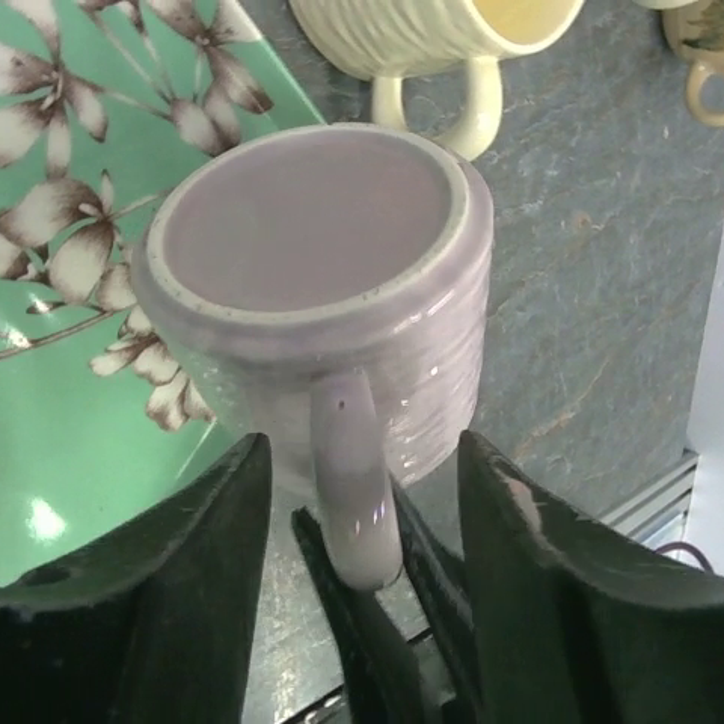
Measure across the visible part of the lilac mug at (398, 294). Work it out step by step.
True span ≈ 9.4 cm
Opposite edges: (228, 427), (492, 222)
Apparent span = √((492 − 228)² + (427 − 222)²) = 334 px
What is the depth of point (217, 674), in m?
0.093
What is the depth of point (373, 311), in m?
0.157
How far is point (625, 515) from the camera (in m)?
0.631
